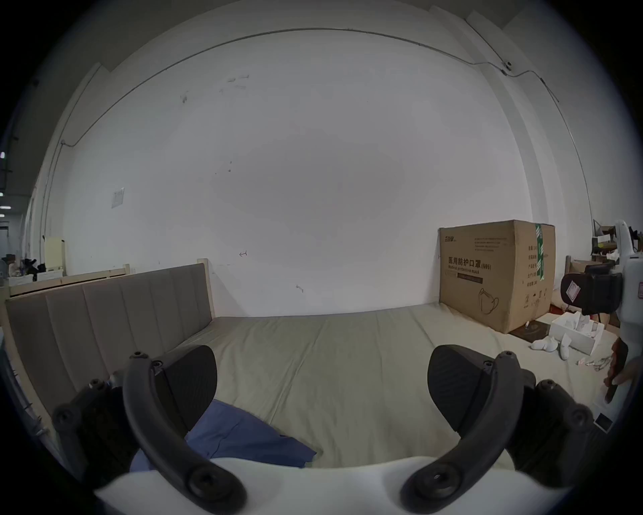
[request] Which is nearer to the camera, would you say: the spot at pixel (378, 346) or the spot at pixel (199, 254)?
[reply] the spot at pixel (378, 346)
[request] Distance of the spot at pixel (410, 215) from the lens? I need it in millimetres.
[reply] 1090 millimeters
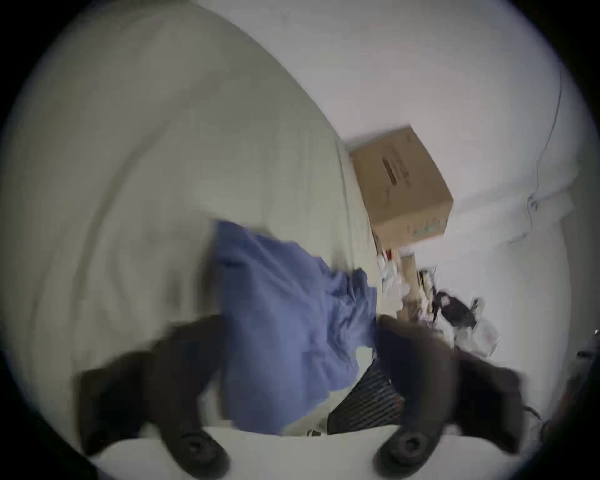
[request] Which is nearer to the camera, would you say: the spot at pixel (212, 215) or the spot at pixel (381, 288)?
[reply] the spot at pixel (212, 215)
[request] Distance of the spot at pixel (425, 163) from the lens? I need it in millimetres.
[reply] 831 millimeters
